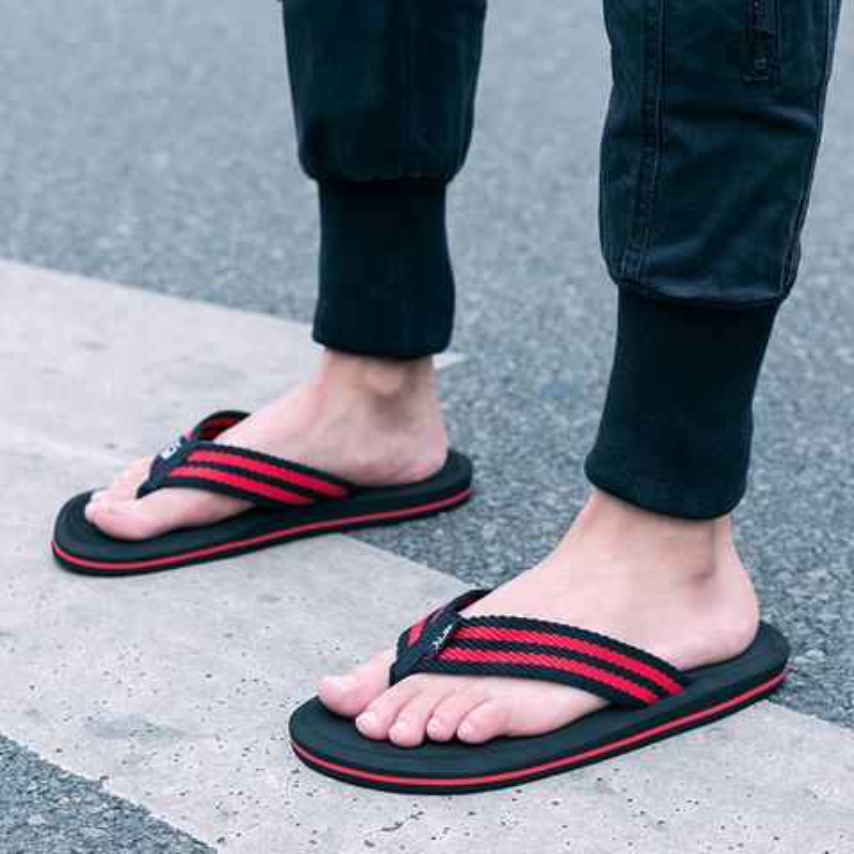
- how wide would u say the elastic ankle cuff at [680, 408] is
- I'd put it at 7.6 centimeters.
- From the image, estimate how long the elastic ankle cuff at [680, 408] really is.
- About 10.7 centimeters, I think.
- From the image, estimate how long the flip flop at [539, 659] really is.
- Around 26.1 centimeters, longest side.
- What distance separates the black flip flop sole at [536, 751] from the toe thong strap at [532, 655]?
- Close to 5.1 centimeters.
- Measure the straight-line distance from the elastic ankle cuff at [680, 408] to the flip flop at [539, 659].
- About 14.9 centimeters, straight-line.
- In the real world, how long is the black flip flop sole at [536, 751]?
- It's 24.6 centimeters long.
